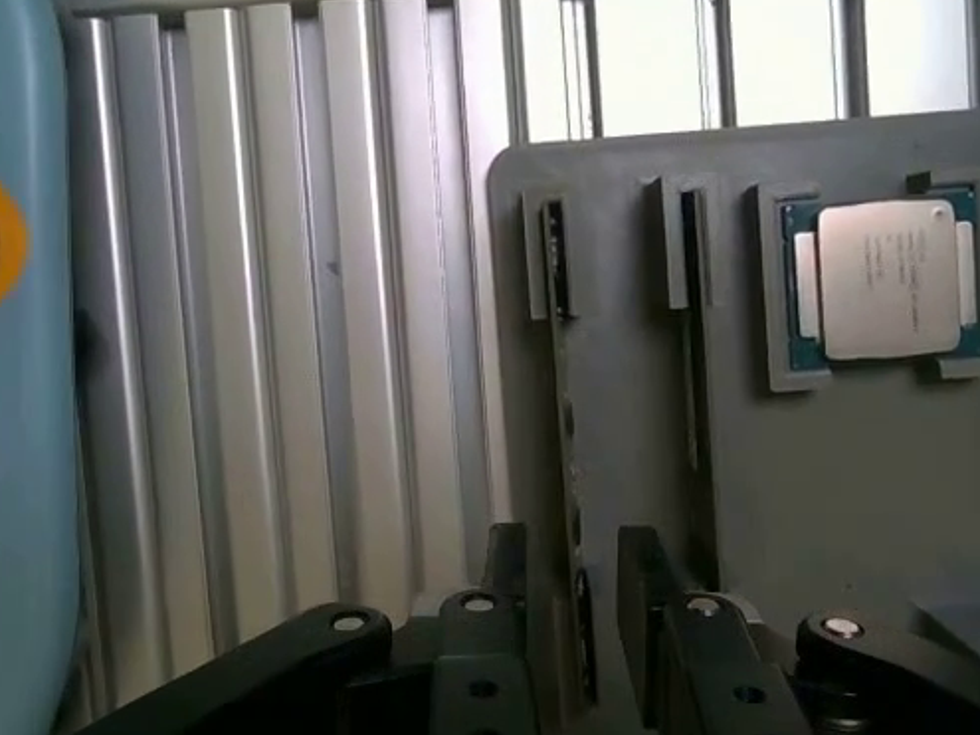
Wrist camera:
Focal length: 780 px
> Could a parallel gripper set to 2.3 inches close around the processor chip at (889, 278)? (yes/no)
Yes.
